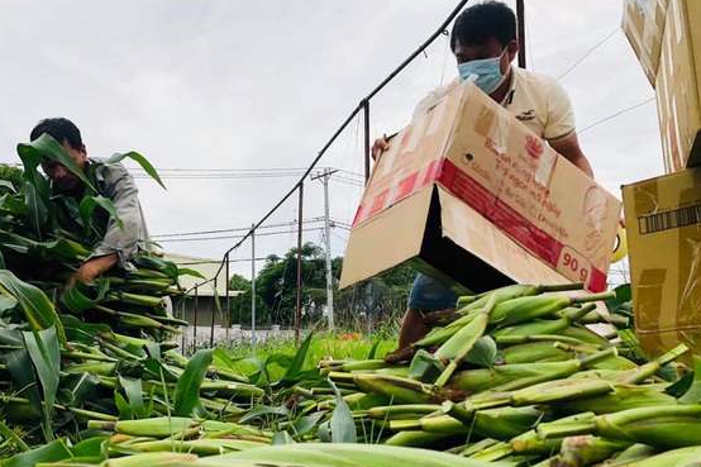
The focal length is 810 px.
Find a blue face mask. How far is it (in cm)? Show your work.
Pixel: (483, 72)
Edge pixels: (458, 72), (509, 70)
Apparent size = √((509 − 458)² + (72 − 70)²) = 51 px
Real size ≈ 16.7 cm
Distance from the camera = focal length × real size ÷ apparent size = 810 × 16.7 ÷ 51 = 265.2 cm
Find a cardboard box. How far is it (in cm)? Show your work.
Pixel: (480, 204)
Edge pixels: (366, 189), (616, 224)
Apparent size = √((616 − 366)² + (224 − 189)²) = 252 px
Real size ≈ 70.3 cm
Distance from the camera = focal length × real size ÷ apparent size = 810 × 70.3 ÷ 252 = 226.0 cm
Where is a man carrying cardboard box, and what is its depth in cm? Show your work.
Pixel: (516, 98)
Edge pixels: (410, 356), (511, 12)
Apparent size = √((511 − 410)² + (356 − 12)²) = 359 px
Real size ≈ 117.8 cm
Distance from the camera = focal length × real size ÷ apparent size = 810 × 117.8 ÷ 359 = 265.8 cm
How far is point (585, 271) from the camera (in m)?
2.300
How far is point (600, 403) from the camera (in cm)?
134.7
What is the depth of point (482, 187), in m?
2.190
